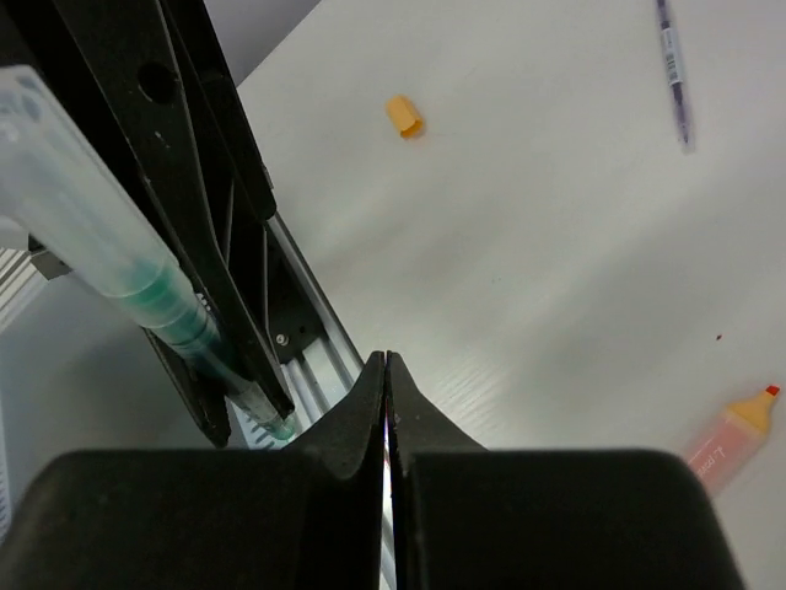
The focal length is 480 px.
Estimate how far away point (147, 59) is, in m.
0.105
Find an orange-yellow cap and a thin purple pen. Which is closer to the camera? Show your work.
Orange-yellow cap: at (404, 117), depth ≈ 43.1 cm
Thin purple pen: at (672, 68), depth ≈ 34.2 cm
Depths: 34.2 < 43.1
Closer: thin purple pen
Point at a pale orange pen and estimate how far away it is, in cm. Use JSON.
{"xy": [727, 440], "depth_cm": 26.4}
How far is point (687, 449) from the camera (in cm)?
27.7
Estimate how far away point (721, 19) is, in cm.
34.0
